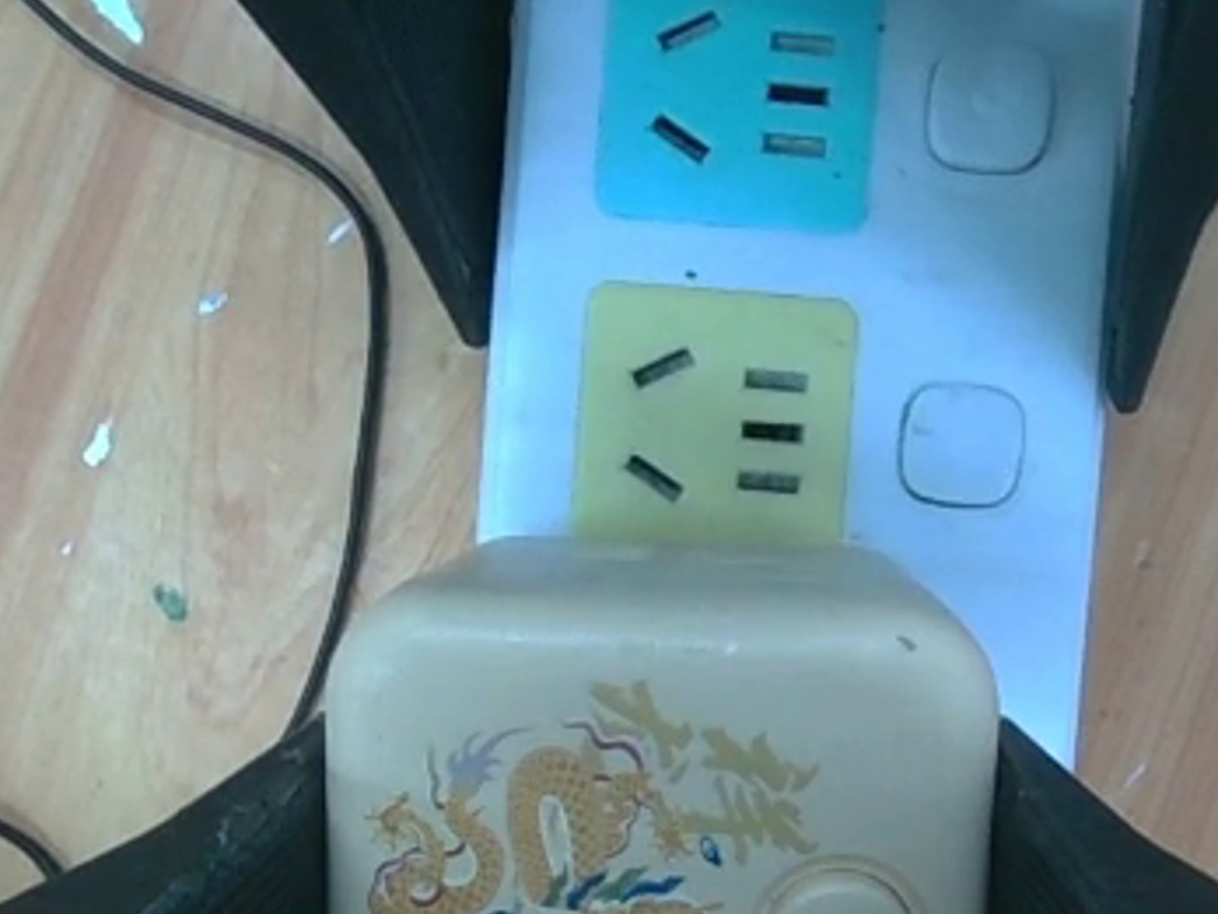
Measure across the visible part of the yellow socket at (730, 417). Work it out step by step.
Actual span ≈ 3.4 cm
Edges: (580, 409), (853, 425)
Span in pixels = √((853 − 580)² + (425 − 409)²) = 273 px
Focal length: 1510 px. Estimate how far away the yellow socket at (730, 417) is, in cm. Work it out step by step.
Distance = focal length × actual span / span in pixels = 1510 × 3.4 / 273 = 18.8 cm
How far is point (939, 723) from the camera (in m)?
0.12
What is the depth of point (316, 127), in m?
0.22
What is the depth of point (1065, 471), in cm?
19.1
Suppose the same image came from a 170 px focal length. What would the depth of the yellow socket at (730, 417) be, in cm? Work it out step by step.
Distance = focal length × actual span / span in pixels = 170 × 3.4 / 273 = 2.1 cm
